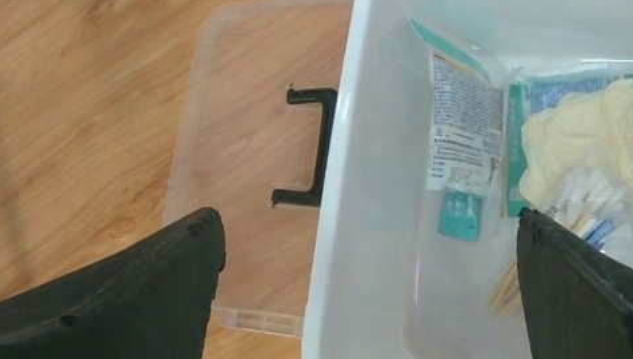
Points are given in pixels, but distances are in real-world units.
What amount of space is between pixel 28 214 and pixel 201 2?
0.220m

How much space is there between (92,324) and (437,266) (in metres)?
0.276

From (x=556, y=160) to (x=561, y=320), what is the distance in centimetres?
23.4

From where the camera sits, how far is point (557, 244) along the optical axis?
0.109m

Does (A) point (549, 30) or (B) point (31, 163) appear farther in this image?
(B) point (31, 163)

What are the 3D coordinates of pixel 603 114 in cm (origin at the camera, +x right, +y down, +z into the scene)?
(16.7, -3.8, 31.4)

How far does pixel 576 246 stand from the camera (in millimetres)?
107

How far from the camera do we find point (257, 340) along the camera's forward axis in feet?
1.259

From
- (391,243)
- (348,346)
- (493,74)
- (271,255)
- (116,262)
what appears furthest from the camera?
(271,255)

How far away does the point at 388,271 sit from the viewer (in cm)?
30.3

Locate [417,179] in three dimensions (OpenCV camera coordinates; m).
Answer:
(0.058, 0.000, 0.322)

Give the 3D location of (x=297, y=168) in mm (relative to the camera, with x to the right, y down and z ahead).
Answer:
(-12, -8, 398)

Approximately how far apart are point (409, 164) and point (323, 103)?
9.0cm

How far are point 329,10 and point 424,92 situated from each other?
0.454 ft

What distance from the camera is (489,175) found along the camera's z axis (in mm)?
309

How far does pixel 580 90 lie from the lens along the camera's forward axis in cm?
32.3

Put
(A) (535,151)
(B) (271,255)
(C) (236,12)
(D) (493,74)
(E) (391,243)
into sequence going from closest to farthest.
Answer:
(E) (391,243) → (A) (535,151) → (D) (493,74) → (B) (271,255) → (C) (236,12)

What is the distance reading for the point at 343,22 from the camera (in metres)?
0.407

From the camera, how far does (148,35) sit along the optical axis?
480 mm

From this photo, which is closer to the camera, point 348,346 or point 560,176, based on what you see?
point 348,346

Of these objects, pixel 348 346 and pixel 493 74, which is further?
pixel 493 74

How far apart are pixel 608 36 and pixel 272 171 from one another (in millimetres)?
233

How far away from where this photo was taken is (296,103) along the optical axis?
38.7 centimetres
